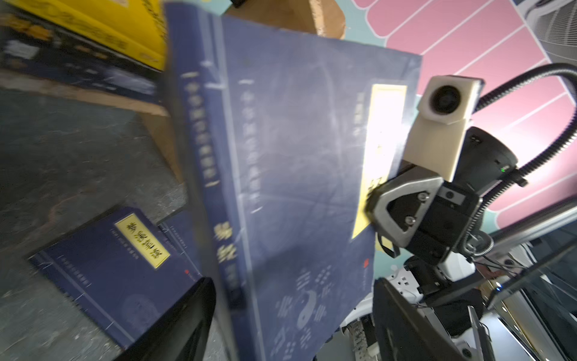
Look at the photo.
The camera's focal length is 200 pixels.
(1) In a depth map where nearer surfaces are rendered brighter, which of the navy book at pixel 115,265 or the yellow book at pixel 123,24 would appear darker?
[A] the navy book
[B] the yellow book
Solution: [A] the navy book
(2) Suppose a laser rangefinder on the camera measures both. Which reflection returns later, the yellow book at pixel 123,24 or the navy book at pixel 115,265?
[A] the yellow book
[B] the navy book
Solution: [B] the navy book
